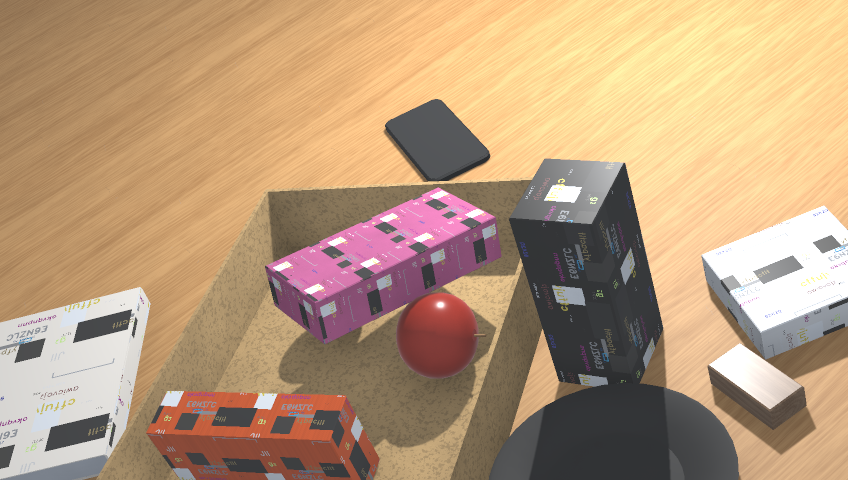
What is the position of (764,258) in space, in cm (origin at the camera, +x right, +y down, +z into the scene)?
(28.4, 1.5, 107.0)

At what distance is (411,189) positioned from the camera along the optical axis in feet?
4.01

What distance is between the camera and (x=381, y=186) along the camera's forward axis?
4.037ft

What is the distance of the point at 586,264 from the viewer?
3.153 ft

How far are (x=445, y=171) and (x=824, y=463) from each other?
540 millimetres

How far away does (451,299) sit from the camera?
42.64 inches

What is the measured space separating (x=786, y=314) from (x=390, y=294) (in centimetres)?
32.1

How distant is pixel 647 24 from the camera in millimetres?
1465

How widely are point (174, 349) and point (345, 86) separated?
1.717 feet

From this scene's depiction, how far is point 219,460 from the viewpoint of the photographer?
3.399 ft

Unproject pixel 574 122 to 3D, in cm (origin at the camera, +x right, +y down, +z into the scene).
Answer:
(15.9, -12.4, 135.6)

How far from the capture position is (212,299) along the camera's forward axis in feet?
3.88

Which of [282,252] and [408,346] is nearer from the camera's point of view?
[408,346]

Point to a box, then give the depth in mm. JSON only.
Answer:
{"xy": [262, 437], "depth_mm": 993}

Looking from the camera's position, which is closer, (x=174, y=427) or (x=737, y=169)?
(x=174, y=427)

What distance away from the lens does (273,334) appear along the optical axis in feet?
4.00

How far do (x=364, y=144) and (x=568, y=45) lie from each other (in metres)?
0.26

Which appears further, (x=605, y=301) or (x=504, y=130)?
(x=504, y=130)
